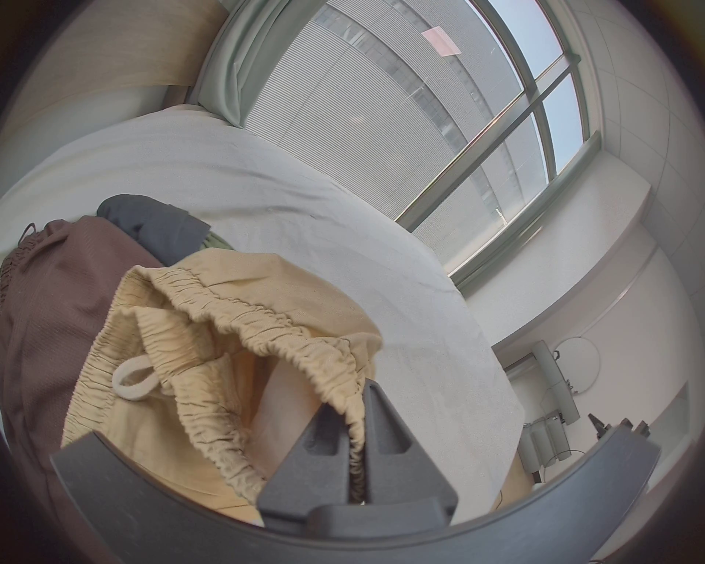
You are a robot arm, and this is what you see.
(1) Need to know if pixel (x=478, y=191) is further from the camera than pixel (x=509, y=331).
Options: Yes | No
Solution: No
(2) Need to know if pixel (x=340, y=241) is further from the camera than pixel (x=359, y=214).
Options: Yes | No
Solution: No
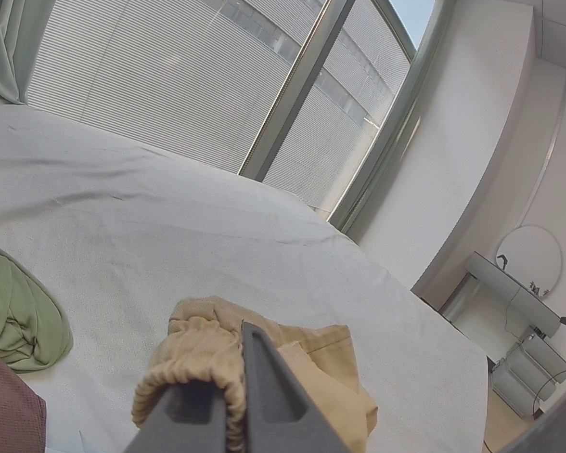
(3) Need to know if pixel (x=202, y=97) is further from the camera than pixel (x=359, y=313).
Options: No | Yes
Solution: Yes
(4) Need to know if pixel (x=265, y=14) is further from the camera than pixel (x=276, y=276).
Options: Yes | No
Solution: Yes
